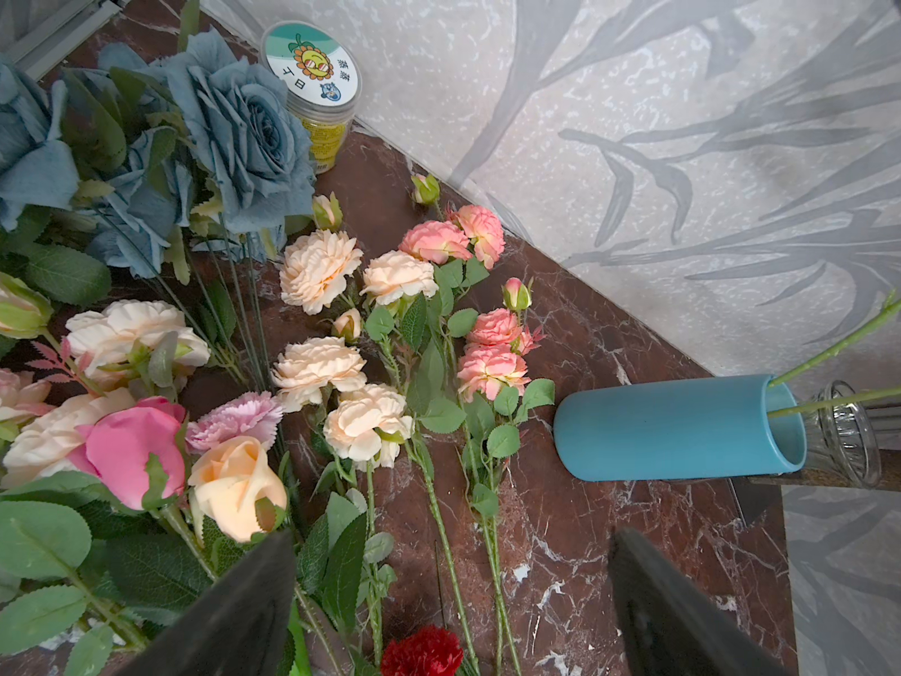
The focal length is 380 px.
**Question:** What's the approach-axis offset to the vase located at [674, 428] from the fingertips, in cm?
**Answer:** Estimated 20.4 centimeters.

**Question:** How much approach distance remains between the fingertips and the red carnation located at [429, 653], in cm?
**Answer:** 8.9 centimeters more.

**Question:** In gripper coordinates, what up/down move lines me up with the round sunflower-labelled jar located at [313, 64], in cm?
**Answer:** You'd move 13.6 centimeters up.

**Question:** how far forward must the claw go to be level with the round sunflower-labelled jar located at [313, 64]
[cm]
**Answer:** 32.4 centimeters.

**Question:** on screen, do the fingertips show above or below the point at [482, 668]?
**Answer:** The fingertips appear above the point at [482, 668] in the picture.

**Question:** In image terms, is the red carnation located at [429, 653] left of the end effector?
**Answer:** yes

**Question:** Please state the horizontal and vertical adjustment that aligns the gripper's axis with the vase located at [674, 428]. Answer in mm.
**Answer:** To line the gripper up with the vase located at [674, 428] in its own frame, it should move 198 millimeters to the right and 133 millimeters down.

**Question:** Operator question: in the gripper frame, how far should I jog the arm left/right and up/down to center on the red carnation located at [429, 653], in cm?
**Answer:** Move the gripper 1.6 centimeters to the left and 23.6 centimeters down.

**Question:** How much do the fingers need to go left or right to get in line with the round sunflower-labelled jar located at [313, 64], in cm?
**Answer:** Should be 11.8 centimeters to the left.

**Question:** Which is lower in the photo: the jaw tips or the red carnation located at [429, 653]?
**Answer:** In the photo, the red carnation located at [429, 653] appears lower than the jaw tips.

